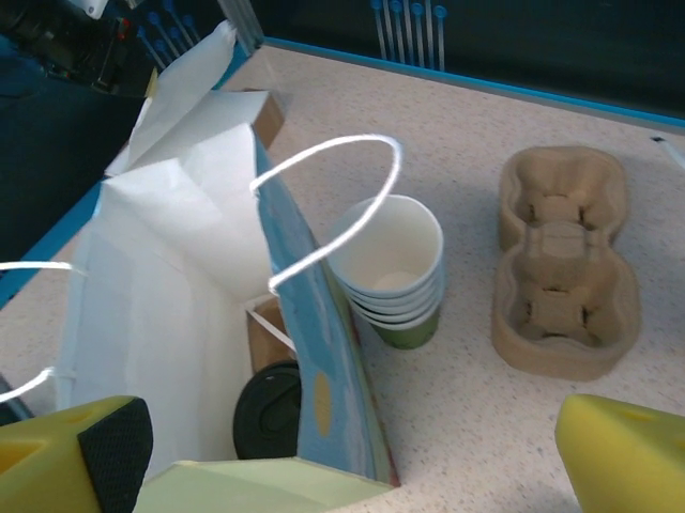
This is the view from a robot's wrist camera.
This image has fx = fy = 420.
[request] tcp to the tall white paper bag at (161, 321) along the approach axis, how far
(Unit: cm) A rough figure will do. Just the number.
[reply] 19
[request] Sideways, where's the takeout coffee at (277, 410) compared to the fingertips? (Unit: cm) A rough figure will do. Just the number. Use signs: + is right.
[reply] -5
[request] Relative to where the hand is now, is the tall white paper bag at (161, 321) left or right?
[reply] left
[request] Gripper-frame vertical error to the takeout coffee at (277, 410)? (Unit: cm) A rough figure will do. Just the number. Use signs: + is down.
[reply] 16
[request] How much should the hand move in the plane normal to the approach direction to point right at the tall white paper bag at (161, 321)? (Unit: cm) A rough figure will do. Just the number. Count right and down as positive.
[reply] (-14, 11)
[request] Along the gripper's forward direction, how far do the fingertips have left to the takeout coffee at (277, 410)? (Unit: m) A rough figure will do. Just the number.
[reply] 0.16
